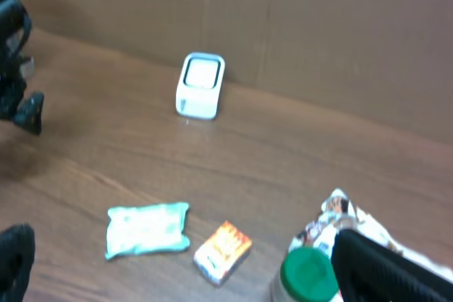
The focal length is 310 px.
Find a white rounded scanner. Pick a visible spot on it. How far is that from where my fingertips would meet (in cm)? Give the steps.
Where the fingertips would meet: at (184, 242), depth ≈ 9.5 cm
White rounded scanner: at (198, 93), depth ≈ 64.6 cm
Forward = object depth - fingertip depth = 64.6 - 9.5 = 55.1 cm
Right of the fingertips ≈ 2.7 cm
Down from the fingertips ≈ -10.8 cm
Straight-line distance = sqrt(forward^2 + right^2 + down^2) = sqrt(55.1^2 + 2.7^2 + (-10.8)^2) = 56.2 cm
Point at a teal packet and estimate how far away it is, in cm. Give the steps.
Location: (146, 226)
Opposite edges: (107, 233), (183, 228)
Size in the image = sqrt((183 - 107)^2 + (233 - 228)^2) = 76 px
True size ≈ 11.6 cm
Depth = focal length * true size / size in the image = 310 * 11.6 / 76 = 47.3 cm
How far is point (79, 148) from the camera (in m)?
0.620
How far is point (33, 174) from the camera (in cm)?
57.7
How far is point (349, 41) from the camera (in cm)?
59.0
